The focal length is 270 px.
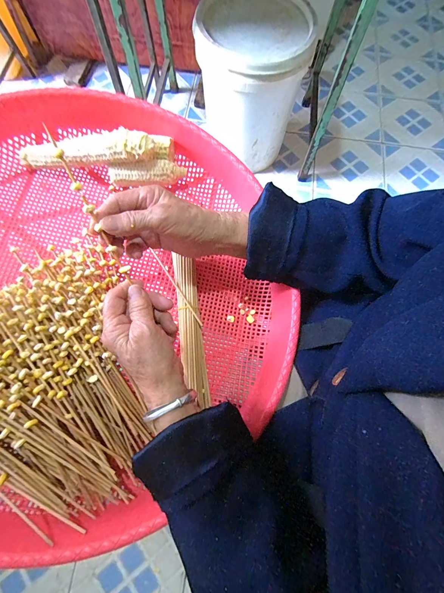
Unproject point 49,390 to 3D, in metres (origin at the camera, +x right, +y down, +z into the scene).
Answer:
(-0.179, 0.098, 0.282)

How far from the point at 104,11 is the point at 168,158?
0.52 m

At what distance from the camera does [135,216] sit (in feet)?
0.84

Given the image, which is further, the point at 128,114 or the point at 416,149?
the point at 416,149

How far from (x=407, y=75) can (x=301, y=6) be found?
688mm

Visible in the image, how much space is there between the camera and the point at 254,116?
742 millimetres

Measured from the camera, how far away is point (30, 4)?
3.116 feet

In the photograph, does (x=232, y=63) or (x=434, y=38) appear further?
(x=434, y=38)

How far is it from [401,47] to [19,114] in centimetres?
149.3

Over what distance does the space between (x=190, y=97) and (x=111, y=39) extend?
46.1cm

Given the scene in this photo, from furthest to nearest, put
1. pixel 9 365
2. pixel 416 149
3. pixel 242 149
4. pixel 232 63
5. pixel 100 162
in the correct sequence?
1. pixel 416 149
2. pixel 242 149
3. pixel 232 63
4. pixel 100 162
5. pixel 9 365

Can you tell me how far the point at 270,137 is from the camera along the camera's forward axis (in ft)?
2.72

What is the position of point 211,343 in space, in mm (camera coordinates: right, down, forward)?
(-14, 64, 369)

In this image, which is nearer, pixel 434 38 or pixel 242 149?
pixel 242 149

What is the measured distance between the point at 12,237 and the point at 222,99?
672 millimetres

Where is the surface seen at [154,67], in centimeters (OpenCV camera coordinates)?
(-24.4, -82.2, 97.9)

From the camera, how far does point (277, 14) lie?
2.277ft

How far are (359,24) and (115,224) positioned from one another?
684 mm

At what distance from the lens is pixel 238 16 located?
688 mm

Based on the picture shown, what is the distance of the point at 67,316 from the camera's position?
31.4 centimetres

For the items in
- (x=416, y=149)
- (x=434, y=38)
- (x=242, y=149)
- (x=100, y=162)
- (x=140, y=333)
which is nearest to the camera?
(x=140, y=333)

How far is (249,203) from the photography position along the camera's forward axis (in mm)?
380

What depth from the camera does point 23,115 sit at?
0.36 m
